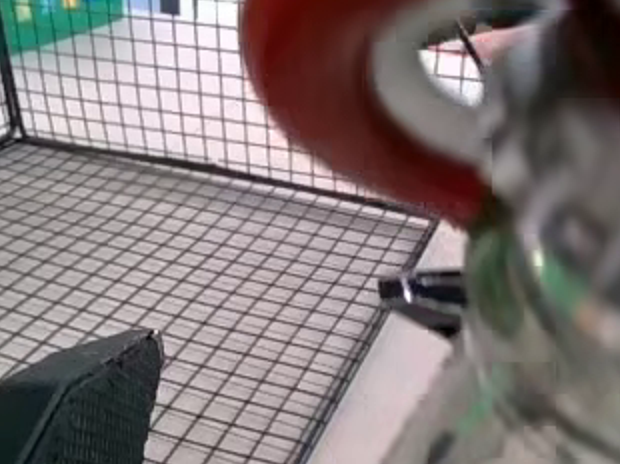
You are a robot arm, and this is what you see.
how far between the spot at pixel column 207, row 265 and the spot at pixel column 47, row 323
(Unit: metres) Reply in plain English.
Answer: As the crow flies, the spot at pixel column 207, row 265 to the spot at pixel column 47, row 323 is 0.076 m.
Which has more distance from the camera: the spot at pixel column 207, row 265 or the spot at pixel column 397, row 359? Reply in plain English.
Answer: Of the spot at pixel column 397, row 359 and the spot at pixel column 207, row 265, the one farther from the camera is the spot at pixel column 207, row 265.
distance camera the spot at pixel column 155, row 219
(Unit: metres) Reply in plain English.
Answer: Along the camera's viewing axis, the spot at pixel column 155, row 219 is 0.402 m out.
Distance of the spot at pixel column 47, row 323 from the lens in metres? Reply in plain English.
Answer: Measured from the camera, the spot at pixel column 47, row 323 is 0.317 m away.
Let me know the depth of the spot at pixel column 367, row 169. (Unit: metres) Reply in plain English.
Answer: From where the picture was taken, the spot at pixel column 367, row 169 is about 0.063 m away.
